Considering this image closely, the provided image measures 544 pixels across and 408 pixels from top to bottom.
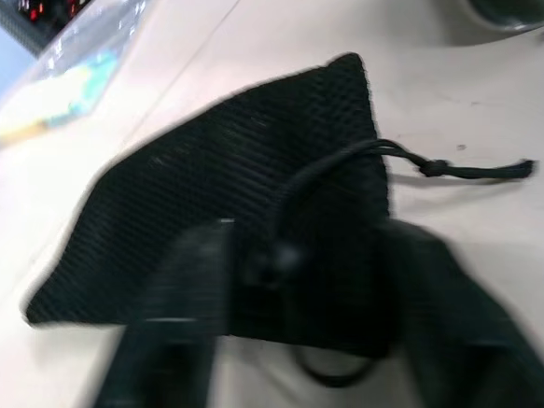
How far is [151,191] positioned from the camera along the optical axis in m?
0.14

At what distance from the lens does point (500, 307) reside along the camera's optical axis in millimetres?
68

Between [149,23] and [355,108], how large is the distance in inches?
10.88

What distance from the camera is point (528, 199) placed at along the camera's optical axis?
96 millimetres

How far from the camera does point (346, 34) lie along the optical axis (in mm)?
173

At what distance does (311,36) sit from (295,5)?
0.139ft

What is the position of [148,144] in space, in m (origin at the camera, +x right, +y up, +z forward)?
(-0.050, 0.024, 0.150)

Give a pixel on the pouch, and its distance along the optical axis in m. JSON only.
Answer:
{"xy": [247, 190], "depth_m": 0.117}

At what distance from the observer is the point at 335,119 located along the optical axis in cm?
11.4

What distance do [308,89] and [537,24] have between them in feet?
0.27

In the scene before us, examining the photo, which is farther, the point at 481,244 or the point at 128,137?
the point at 128,137

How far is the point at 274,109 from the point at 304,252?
0.171 feet

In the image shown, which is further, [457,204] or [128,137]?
[128,137]

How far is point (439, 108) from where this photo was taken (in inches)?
4.86

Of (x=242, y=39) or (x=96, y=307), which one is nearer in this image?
(x=96, y=307)

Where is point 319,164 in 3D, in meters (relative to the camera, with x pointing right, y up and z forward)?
(0.014, 0.011, 0.107)

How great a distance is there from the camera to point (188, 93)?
21.4 cm

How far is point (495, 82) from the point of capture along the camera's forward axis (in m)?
0.12
